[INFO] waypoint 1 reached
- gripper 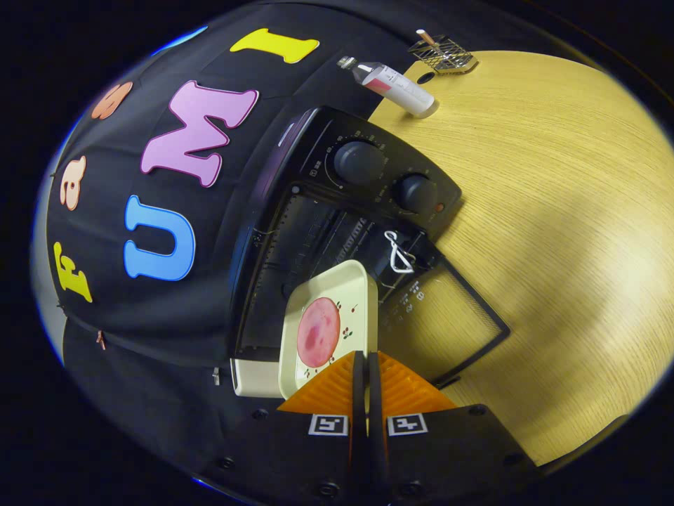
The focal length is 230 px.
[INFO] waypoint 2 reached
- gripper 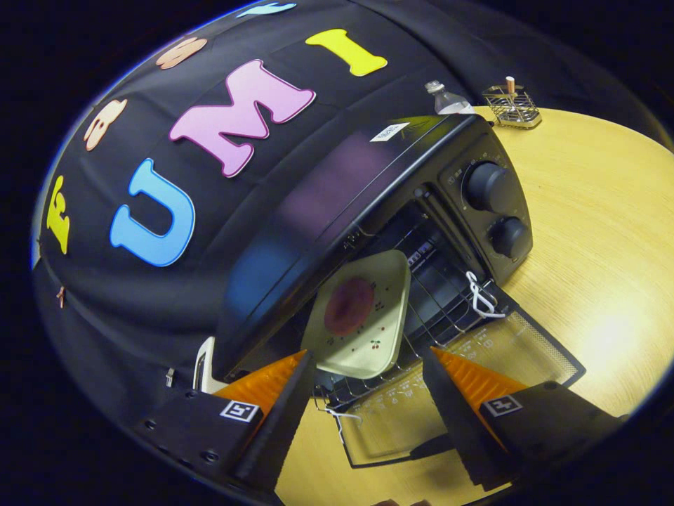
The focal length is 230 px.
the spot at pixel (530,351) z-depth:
14.0cm
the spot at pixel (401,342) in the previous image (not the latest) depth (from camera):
26.2cm
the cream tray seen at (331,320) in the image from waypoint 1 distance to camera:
20.5cm
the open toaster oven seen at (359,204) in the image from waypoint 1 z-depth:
18.5cm
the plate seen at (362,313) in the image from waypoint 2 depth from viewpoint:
22.4cm
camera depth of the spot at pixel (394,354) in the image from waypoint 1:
26.5cm
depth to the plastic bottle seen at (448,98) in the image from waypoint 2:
24.7cm
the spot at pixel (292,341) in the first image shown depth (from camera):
24.4cm
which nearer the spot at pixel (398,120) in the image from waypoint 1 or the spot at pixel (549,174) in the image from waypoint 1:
The spot at pixel (549,174) in the image from waypoint 1
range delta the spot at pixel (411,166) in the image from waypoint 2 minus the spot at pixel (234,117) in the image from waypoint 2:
-38.1cm
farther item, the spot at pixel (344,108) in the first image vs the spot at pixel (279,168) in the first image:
The spot at pixel (344,108) in the first image
